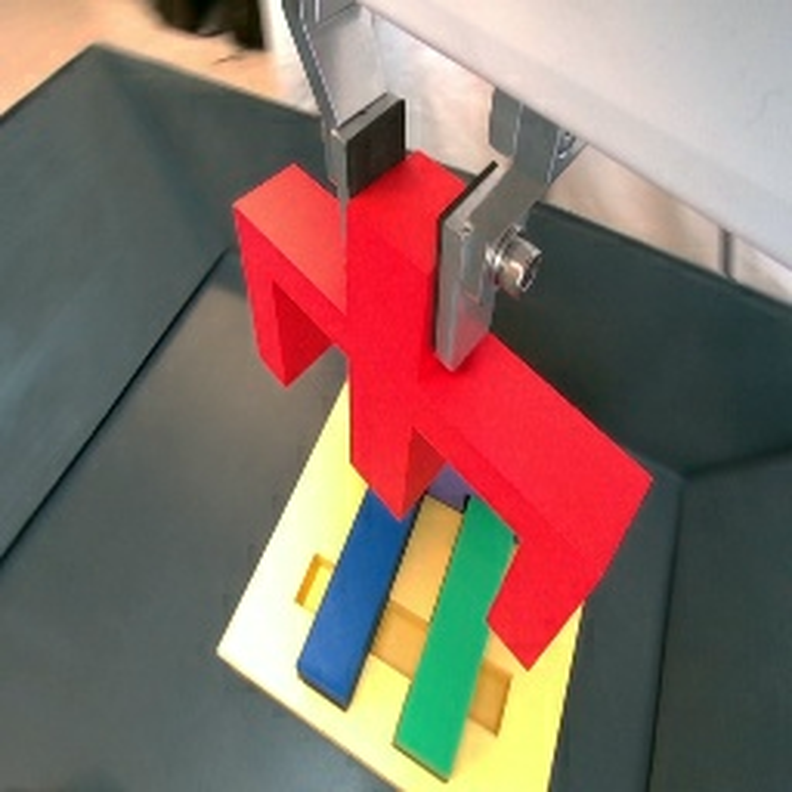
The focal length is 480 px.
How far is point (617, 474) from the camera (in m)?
0.13
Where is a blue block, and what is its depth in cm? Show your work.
Pixel: (335, 648)
Endpoints: (330, 590), (382, 609)
Size in pixels = √((382 - 330)² + (609 - 590)²) = 55 px
True size ≈ 3.7 cm
Distance = focal length · true size / size in pixels = 480 · 3.7 / 55 = 32.3 cm
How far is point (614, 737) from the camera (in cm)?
36.4
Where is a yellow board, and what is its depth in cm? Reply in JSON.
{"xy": [515, 716], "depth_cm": 32.2}
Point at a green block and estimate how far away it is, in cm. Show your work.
Pixel: (434, 719)
Endpoints: (430, 629), (483, 645)
Size in pixels = √((483 - 430)² + (645 - 629)²) = 55 px
True size ≈ 3.6 cm
Distance = focal length · true size / size in pixels = 480 · 3.6 / 55 = 31.4 cm
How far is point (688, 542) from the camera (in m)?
0.41
